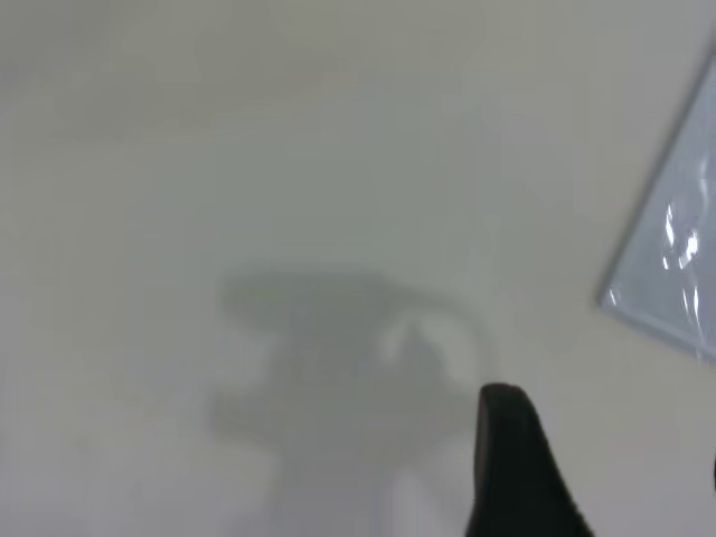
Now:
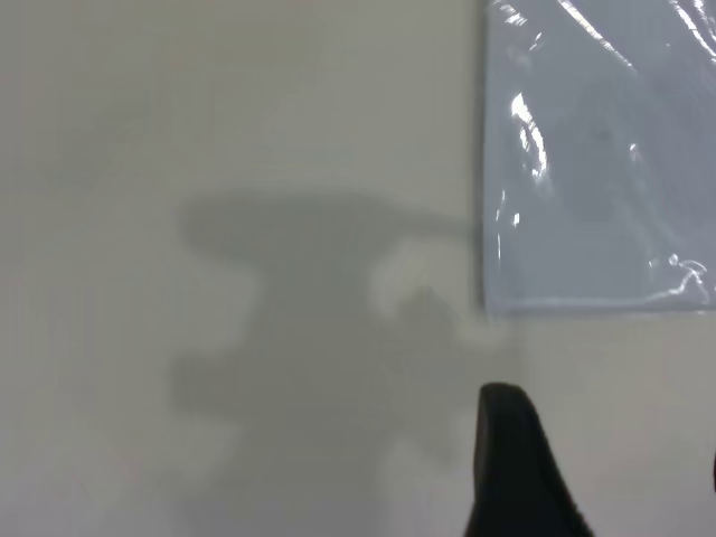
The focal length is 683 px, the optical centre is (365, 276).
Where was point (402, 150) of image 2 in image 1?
[554, 213]
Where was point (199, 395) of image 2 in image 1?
[341, 358]
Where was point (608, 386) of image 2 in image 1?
[678, 456]
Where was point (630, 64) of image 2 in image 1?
out of view
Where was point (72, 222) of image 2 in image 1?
[288, 198]
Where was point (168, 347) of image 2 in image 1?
[329, 313]
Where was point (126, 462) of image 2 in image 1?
[270, 394]
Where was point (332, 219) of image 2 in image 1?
[484, 251]
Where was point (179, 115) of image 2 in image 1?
[391, 141]
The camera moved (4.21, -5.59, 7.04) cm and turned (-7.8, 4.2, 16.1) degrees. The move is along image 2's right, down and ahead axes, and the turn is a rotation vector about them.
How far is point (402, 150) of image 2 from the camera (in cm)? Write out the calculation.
Match in image 1: (554, 213)
Lens distortion: small
With the camera's turn undone = (554, 213) rotated by (7.8, -4.2, -16.1) degrees = (468, 76)
Parallax in y = 76 − 150 = -74 px
Pixels from centre = 76 − 276 = -200 px
Depth = (focal length × move down − pixels from centre × move ahead) ÷ parallax = (683 × (-5.59) − (-200) × 7.04) ÷ (-74) = (-3817.97 − (-1408)) ÷ (-74) = -2409.97 ÷ (-74) = 32.6 cm
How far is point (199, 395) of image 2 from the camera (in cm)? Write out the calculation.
Match in image 1: (341, 358)
Lens distortion: small
With the camera's turn undone = (341, 358) rotated by (7.8, -4.2, -16.1) degrees = (302, 276)
Parallax in y = 276 − 395 = -119 px
Pixels from centre = 276 − 276 = 0 px
Depth = (focal length × move down − pixels from centre × move ahead) ÷ parallax = (683 × (-5.59) − 0 × 7.04) ÷ (-119) = (-3817.97 − 0) ÷ (-119) = -3817.97 ÷ (-119) = 32.1 cm
